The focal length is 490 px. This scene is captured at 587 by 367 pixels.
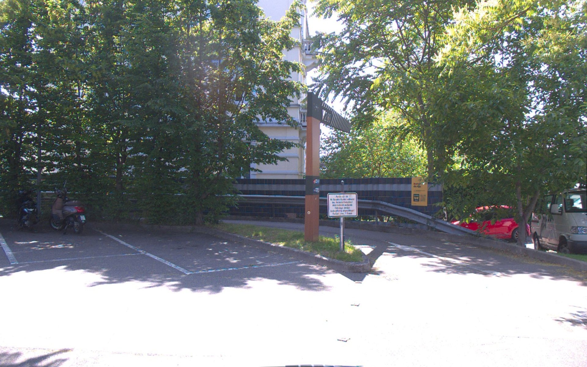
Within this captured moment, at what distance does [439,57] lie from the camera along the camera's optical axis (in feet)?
27.0

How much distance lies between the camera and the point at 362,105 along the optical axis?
1895 cm

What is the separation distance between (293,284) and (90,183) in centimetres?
942

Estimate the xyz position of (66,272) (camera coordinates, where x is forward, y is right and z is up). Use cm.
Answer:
(843, -396, -150)

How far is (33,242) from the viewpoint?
1192 centimetres

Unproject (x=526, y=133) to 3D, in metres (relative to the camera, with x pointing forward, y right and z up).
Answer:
(12.08, 5.60, 1.10)

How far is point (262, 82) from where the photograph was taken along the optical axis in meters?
12.9

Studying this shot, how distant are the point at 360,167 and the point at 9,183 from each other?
13.5 m

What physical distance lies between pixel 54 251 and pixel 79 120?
552 centimetres

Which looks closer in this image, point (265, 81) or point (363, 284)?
point (363, 284)

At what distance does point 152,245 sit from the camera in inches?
464

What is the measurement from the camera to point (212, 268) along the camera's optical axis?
904 centimetres

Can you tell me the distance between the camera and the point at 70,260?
9604 millimetres

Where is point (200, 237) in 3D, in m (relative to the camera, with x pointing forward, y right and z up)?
(13.03, -2.58, -1.44)

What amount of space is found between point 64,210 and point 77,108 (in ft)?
8.52

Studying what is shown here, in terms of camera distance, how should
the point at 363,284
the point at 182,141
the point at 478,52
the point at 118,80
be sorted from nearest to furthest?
the point at 363,284, the point at 478,52, the point at 118,80, the point at 182,141

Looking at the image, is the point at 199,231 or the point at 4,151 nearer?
the point at 199,231

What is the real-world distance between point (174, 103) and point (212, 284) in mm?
6172

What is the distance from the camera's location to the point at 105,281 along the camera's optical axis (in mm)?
7758

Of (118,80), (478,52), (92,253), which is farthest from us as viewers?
(118,80)

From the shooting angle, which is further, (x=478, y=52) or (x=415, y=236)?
(x=415, y=236)

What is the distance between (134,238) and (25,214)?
336cm

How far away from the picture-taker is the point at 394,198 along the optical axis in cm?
1620
